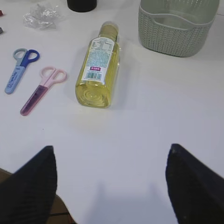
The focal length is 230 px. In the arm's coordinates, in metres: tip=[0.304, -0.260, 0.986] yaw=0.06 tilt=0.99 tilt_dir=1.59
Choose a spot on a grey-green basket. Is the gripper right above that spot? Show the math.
Grey-green basket: at (177, 21)
Where the gripper would land: (98, 211)
Offset right in the picture ≈ 0.140 m
Offset up in the picture ≈ 0.313 m
Picture right, in the arm's axes = (cos(yaw), sin(yaw)) = (cos(0.06), sin(0.06)) = (0.998, 0.060)
Picture up, in the arm's axes = (-sin(yaw), cos(yaw)) = (-0.060, 0.998)
Move = offset right × picture right + offset up × picture up = 0.140 × (0.998, 0.060) + 0.313 × (-0.060, 0.998) = (0.121, 0.321) m
Target = tip + move = (0.304, -0.260) + (0.121, 0.321) = (0.425, 0.061) m
Length of the move = √(0.121² + 0.321²) = 0.343 m
Lined up (within 0.02 m)? 0.343 ≥ 0.02, so no
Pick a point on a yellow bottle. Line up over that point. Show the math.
Yellow bottle: at (97, 65)
Where the gripper would land: (98, 211)
Offset right in the picture ≈ -0.007 m
Offset up in the picture ≈ 0.223 m
Picture right, in the arm's axes = (cos(yaw), sin(yaw)) = (cos(0.06), sin(0.06)) = (0.998, 0.060)
Picture up, in the arm's axes = (-sin(yaw), cos(yaw)) = (-0.060, 0.998)
Move = offset right × picture right + offset up × picture up = -0.007 × (0.998, 0.060) + 0.223 × (-0.060, 0.998) = (-0.020, 0.222) m
Target = tip + move = (0.304, -0.260) + (-0.020, 0.222) = (0.284, -0.038) m
Length of the move = √((-0.020)² + 0.222²) = 0.223 m
Lined up before moving (within 0.02 m)? 0.223 ≥ 0.02, so no
